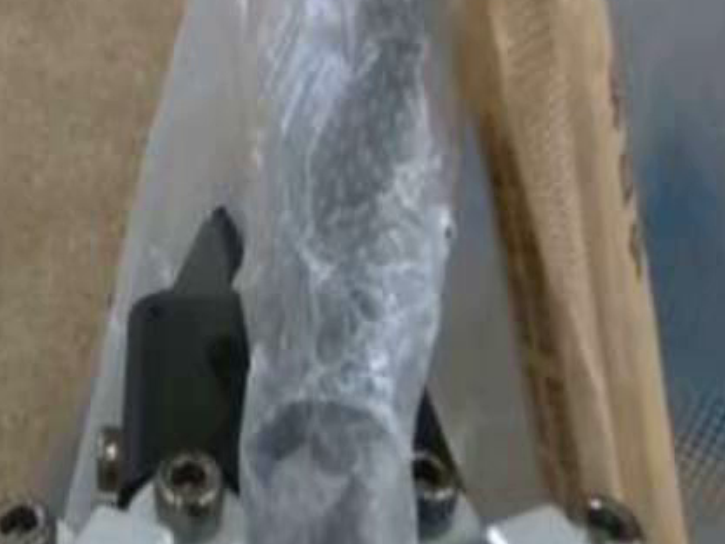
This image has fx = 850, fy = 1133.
**Question:** distance camera the point at (127, 23)
(in mm)
**Answer:** 549 millimetres

**Question:** distance camera the point at (129, 112)
(in mm)
**Answer:** 508 millimetres

**Question:** distance camera the point at (699, 388)
(in mm)
**Answer:** 215 millimetres

**Question:** distance camera the point at (717, 132)
(in mm)
**Answer:** 184 millimetres

**Question:** distance camera the point at (42, 451)
(in mm)
**Answer:** 386 millimetres

**Question:** distance camera the point at (0, 296)
(in mm)
**Answer:** 418 millimetres

**Question:** Has the point at (65, 277) got more than 300 millimetres of space between it and the camera?
**Answer:** yes

**Question:** Could you tell me how far apart the point at (127, 23) and the point at (129, 112) really are, in mm?
**Answer:** 66 millimetres

